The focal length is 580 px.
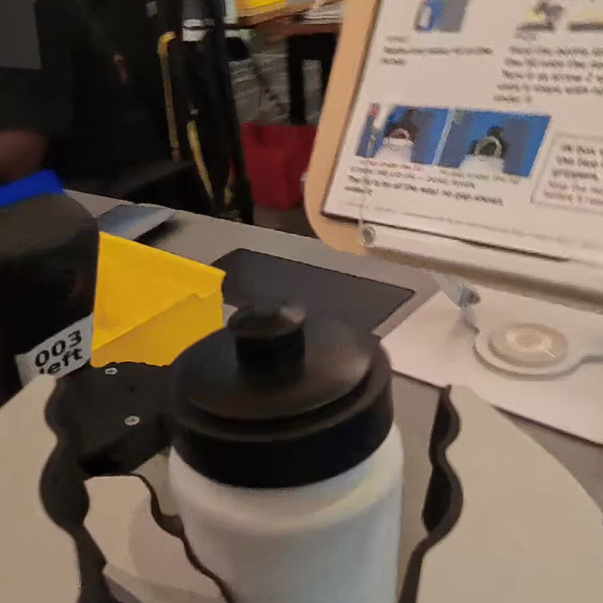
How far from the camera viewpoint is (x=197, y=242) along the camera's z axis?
80.5cm

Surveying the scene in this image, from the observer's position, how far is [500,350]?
50.6 centimetres

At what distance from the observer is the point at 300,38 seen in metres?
2.965

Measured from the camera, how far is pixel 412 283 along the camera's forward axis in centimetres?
65.4

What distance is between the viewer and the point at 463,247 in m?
0.396

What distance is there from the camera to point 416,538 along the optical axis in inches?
13.81

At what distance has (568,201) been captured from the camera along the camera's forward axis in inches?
15.02

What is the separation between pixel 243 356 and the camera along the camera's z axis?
0.513 feet

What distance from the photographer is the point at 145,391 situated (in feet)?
0.821
